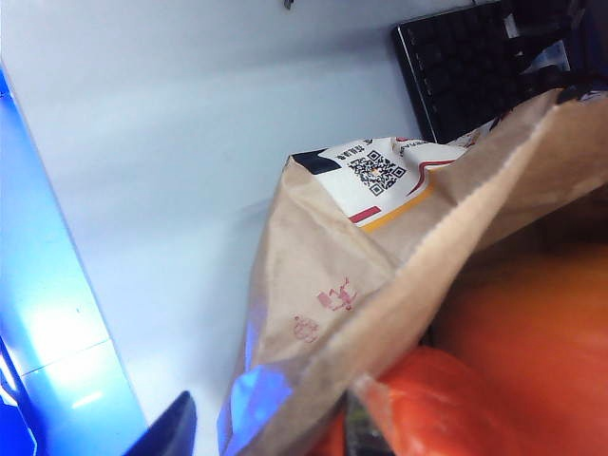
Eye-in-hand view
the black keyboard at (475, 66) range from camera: 412 mm
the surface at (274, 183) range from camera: 341 mm
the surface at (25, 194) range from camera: 857 mm
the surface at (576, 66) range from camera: 482 mm
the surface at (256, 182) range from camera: 334 mm
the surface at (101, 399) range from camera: 905 mm
